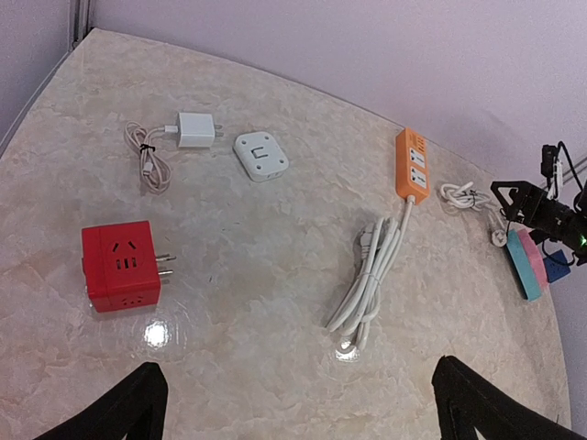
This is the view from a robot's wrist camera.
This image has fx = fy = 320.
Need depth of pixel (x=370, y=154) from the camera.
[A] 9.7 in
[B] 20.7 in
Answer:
B
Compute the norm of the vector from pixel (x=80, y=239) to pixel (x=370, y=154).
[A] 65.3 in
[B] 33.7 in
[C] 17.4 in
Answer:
C
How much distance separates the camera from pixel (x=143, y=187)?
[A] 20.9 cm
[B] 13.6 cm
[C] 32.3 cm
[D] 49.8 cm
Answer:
C
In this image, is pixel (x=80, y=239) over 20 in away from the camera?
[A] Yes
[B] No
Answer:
B
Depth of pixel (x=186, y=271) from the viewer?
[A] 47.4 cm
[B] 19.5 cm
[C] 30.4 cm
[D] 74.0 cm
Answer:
C
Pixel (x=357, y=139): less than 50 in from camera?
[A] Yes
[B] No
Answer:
A
